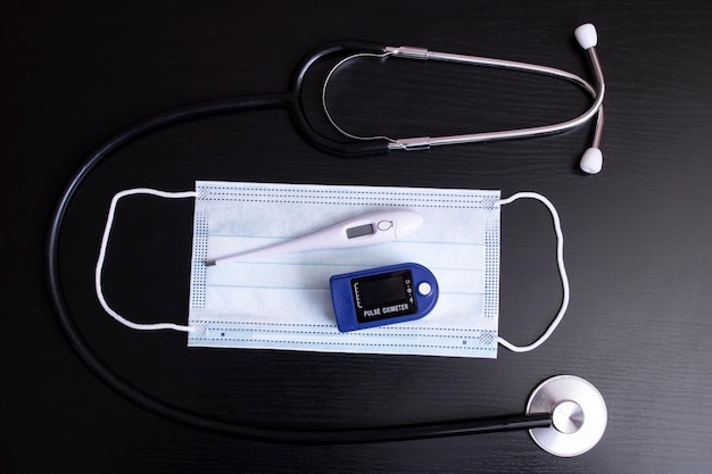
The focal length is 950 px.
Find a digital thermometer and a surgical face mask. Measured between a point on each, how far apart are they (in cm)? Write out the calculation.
Digital thermometer: pixel (341, 234), depth ≈ 53.3 cm
Surgical face mask: pixel (304, 277), depth ≈ 54.4 cm
Difference across the image ≈ 3.3 cm
Depth difference = 54.4 - 53.3 = 1.1 cm
Straight-line distance = sqrt(difference across the image^2 + depth difference^2) = sqrt(3.3^2 + 1.1^2) = 3.5 cm
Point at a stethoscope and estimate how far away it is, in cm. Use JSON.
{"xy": [547, 406], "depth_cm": 53.1}
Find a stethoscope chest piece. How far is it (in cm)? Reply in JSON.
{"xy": [568, 415], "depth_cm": 52.8}
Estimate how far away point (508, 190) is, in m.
0.546
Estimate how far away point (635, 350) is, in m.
0.539
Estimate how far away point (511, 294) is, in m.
0.542
